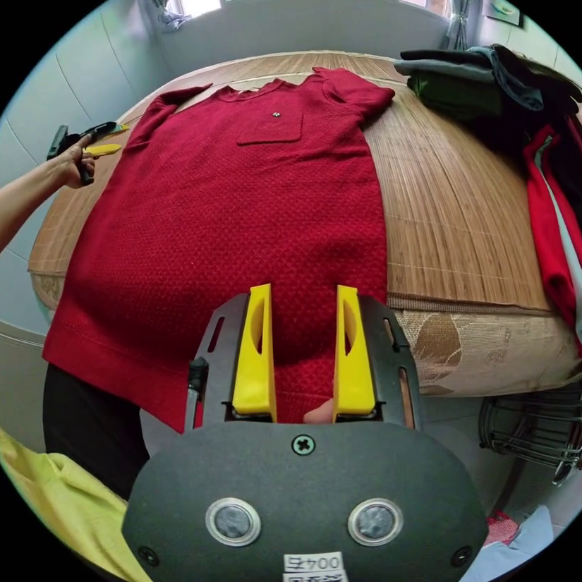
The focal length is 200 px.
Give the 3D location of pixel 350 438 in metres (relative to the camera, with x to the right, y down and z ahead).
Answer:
(0.016, 0.041, 0.044)

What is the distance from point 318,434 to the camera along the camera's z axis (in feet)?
0.151

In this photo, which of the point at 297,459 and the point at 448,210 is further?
the point at 448,210

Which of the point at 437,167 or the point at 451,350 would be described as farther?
the point at 437,167

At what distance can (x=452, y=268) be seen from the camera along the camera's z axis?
0.164m

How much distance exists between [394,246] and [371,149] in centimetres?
17.8

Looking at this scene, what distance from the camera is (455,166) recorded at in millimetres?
212

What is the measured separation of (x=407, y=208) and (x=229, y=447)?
25.8 cm

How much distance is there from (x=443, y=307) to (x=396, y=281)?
56 millimetres

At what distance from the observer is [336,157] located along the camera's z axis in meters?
0.208

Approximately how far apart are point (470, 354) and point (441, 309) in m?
0.062

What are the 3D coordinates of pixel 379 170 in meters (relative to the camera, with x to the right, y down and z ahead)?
(0.115, -0.163, 0.220)

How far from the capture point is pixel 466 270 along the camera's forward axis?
0.161 m

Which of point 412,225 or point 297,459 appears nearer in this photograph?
point 297,459

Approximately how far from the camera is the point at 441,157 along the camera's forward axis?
22.1 cm

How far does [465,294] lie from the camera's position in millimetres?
152

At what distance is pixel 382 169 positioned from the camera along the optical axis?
0.722 ft

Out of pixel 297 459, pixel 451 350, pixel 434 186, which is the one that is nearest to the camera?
pixel 297 459

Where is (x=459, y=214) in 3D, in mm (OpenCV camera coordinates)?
(214, -102, 184)

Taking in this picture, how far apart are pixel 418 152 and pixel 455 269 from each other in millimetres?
213

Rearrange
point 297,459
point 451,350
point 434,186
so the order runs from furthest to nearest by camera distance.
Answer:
1. point 434,186
2. point 451,350
3. point 297,459

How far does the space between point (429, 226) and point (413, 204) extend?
0.035 m

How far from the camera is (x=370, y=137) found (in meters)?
0.250
